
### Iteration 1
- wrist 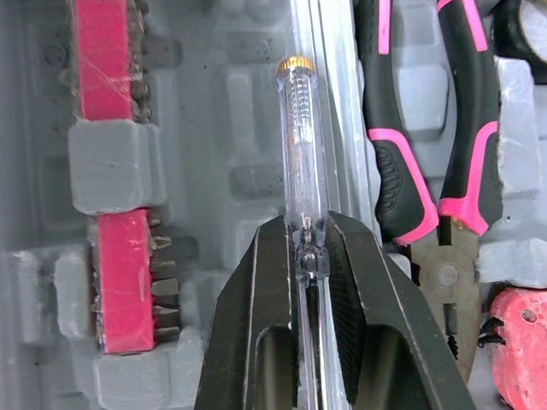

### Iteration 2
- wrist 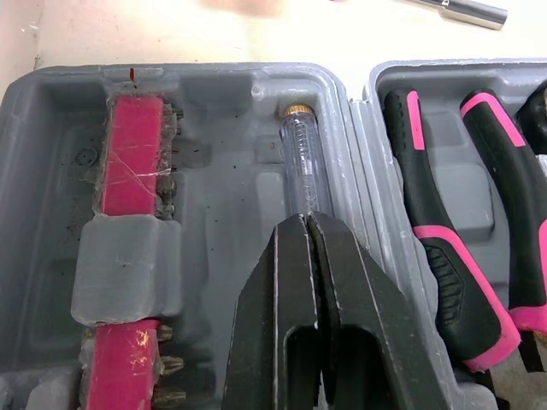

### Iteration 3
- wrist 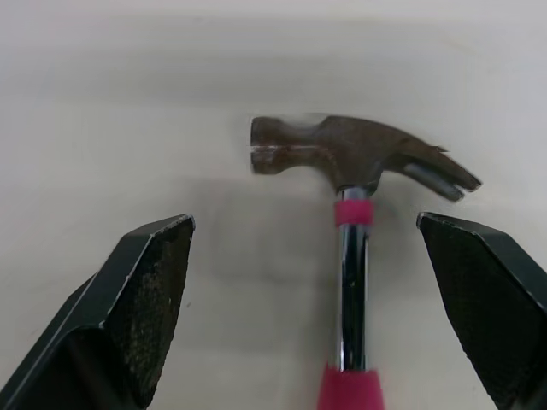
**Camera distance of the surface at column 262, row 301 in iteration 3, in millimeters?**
The surface at column 262, row 301 in iteration 3 sits 106 mm from the camera.

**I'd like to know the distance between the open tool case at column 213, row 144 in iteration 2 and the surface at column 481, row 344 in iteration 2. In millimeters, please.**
The open tool case at column 213, row 144 in iteration 2 and the surface at column 481, row 344 in iteration 2 sit about 107 mm from each other.

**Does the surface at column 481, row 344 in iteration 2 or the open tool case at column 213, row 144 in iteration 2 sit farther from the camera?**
Of the pair the surface at column 481, row 344 in iteration 2 and the open tool case at column 213, row 144 in iteration 2, the one farther out is the open tool case at column 213, row 144 in iteration 2.

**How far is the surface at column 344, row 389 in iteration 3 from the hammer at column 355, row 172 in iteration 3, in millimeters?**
The hammer at column 355, row 172 in iteration 3 lies at a distance from the surface at column 344, row 389 in iteration 3 of about 63 mm.

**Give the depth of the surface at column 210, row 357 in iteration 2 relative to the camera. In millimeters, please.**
From where the picture was taken, the surface at column 210, row 357 in iteration 2 is about 99 mm away.

